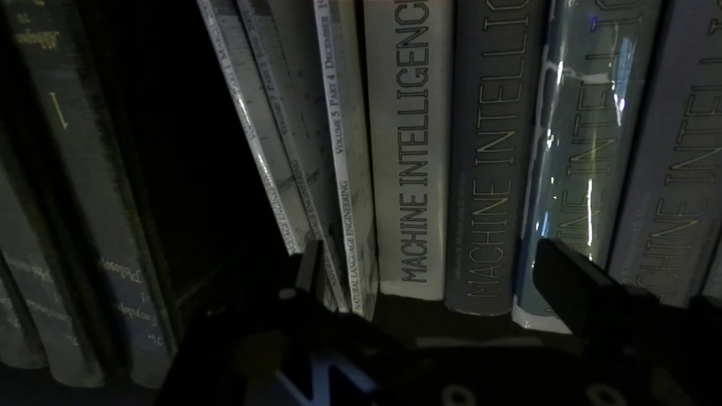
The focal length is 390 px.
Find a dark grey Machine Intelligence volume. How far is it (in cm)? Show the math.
Pixel: (491, 169)
Edge pixels: (450, 155), (529, 158)
Apparent size = sqrt((529 - 450)^2 + (158 - 155)^2) = 79 px
Physical size ≈ 3.8 cm
Depth = focal length * physical size / apparent size = 390 * 3.8 / 79 = 18.8 cm
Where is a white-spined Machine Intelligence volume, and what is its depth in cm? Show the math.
Pixel: (410, 169)
Edge pixels: (371, 150), (449, 150)
Apparent size = 449 - 371 = 78 px
Physical size ≈ 4.1 cm
Depth = focal length * physical size / apparent size = 390 * 4.1 / 78 = 20.5 cm
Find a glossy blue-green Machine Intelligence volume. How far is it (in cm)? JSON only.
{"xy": [581, 169], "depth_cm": 18.5}
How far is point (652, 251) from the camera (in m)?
0.191
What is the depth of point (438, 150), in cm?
20.1
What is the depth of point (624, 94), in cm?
16.7
